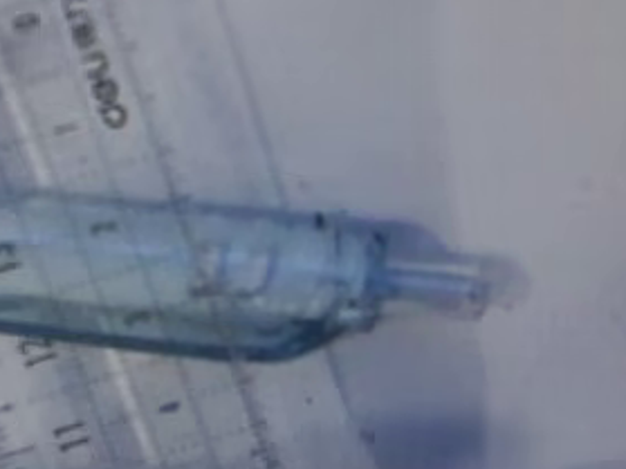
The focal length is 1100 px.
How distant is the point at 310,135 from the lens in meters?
0.115

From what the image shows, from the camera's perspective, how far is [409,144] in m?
0.116

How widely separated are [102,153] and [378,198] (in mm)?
29

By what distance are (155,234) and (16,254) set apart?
0.014 metres

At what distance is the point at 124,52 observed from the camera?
0.362ft

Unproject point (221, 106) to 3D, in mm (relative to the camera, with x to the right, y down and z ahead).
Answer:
(-9, -13, 114)

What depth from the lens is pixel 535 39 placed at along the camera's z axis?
11.4 cm

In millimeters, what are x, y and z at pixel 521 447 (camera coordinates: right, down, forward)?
(24, 24, 126)

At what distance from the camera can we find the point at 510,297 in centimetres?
12.1

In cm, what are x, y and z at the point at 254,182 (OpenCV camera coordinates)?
(-0.6, -0.5, 11.6)

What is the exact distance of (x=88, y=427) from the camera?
11.5cm

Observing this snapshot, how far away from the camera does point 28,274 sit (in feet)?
0.356

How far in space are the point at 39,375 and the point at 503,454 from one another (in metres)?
0.053

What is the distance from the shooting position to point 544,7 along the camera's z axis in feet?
0.372

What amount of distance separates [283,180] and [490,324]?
2.8 cm

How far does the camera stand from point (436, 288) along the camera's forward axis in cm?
11.7

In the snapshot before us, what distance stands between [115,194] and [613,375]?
0.058 m
